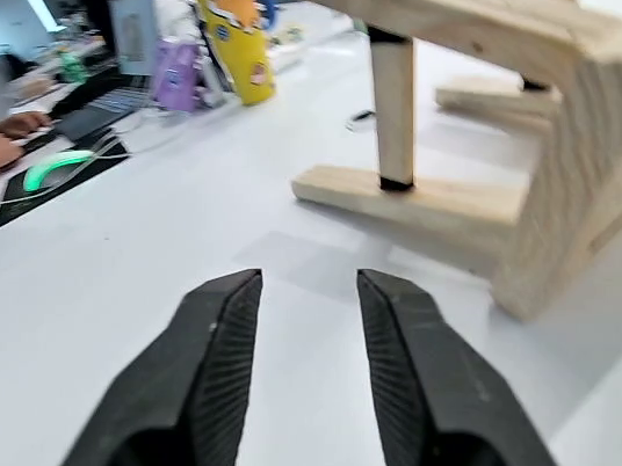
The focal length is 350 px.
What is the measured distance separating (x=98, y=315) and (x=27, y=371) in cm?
6.4

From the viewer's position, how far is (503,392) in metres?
0.056

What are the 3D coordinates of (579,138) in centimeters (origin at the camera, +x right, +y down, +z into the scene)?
(9.1, -3.2, 12.4)

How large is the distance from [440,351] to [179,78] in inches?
27.44

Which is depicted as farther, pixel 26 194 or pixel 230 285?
pixel 26 194

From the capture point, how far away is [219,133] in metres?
0.558

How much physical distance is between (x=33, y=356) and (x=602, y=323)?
0.398 meters

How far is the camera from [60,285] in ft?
1.165

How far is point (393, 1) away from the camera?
0.541 ft

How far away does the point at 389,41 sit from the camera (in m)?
0.192

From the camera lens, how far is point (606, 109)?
0.376 feet

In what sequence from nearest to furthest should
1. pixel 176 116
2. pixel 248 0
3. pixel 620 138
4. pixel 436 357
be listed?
pixel 436 357
pixel 620 138
pixel 248 0
pixel 176 116

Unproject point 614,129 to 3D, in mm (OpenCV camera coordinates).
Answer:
(96, -33, 115)

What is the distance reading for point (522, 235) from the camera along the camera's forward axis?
0.525 feet

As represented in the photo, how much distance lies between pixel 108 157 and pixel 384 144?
58.0 cm

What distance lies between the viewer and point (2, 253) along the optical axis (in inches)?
18.27

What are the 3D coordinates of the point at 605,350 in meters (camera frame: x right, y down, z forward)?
(0.140, 0.056, 0.166)

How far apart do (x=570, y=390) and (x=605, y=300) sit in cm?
5.7

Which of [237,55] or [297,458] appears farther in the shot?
[237,55]

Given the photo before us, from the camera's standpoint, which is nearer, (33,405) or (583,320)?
(583,320)

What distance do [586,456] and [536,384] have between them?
32 mm

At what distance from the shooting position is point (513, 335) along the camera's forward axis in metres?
0.184

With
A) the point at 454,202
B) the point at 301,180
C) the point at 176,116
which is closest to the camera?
the point at 454,202
